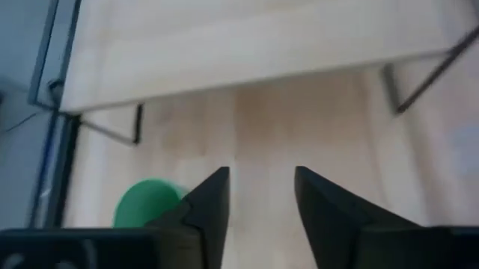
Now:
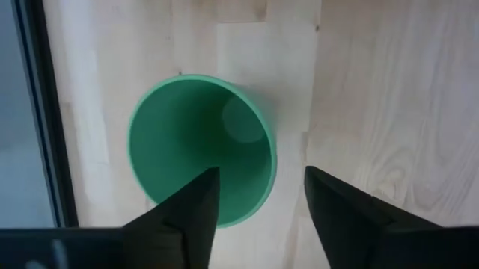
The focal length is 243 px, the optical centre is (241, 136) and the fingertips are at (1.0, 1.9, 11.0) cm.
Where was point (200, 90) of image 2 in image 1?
[158, 190]
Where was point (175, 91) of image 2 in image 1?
[144, 189]
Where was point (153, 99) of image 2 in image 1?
[132, 192]
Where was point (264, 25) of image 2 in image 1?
[205, 158]
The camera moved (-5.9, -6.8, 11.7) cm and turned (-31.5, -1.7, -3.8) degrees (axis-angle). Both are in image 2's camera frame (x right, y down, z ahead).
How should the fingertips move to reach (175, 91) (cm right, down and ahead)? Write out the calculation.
In image 1: (144, 189)
Lens distortion: small
With the camera's turn undone = (144, 189) rotated by (31.5, 1.7, 3.8) degrees = (150, 45)
Shift in y = 45 − 91 = -46 px
Pixels from centre = 45 − 136 = -91 px
Depth = (focal length × move down − pixels from centre × move ahead) / shift = (243 × (-6.8) − (-91) × 11.7) / (-46) = (-1652.4 − (-1064.7)) / (-46) = -587.7 / (-46) = 12.8 cm
Right of the camera = (x − centre x) × depth / focal length = (175 − 241) × 12.8 / 243 = -3.5 cm
Down from the camera = (y − centre y) × depth / focal length = (91 − 136) × 12.8 / 243 = -2.4 cm
Offset = (right, down, depth) − fingertips = (-3.5, -2.4, 12.8) − (1.0, 1.9, 11.0) = (-4.5, -4.3, 1.8) cm
Would closing now pinch that exact spot? no
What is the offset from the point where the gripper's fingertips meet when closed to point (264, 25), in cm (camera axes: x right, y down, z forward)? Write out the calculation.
In image 1: (205, 158)
Lens distortion: small
With the camera's turn undone = (205, 158) rotated by (31.5, 1.7, 3.8) degrees = (212, 13)
Shift in x = 212 − 264 = -52 px
Pixels from centre = 212 − 241 = -29 px
Depth = (focal length × move right − pixels from centre × move ahead) / shift = (243 × (-5.9) − (-29) × 11.7) / (-52) = (-1433.7 − (-339.3)) / (-52) = -1094.4 / (-52) = 21.0 cm
Right of the camera = (x − centre x) × depth / focal length = (264 − 241) × 21.0 / 243 = 2.0 cm
Down from the camera = (y − centre y) × depth / focal length = (25 − 136) × 21.0 / 243 = -9.6 cm
Offset = (right, down, depth) − fingertips = (2.0, -9.6, 21.0) − (1.0, 1.9, 11.0) = (1.0, -11.5, 10.0) cm
Would closing now pinch that exact spot? no
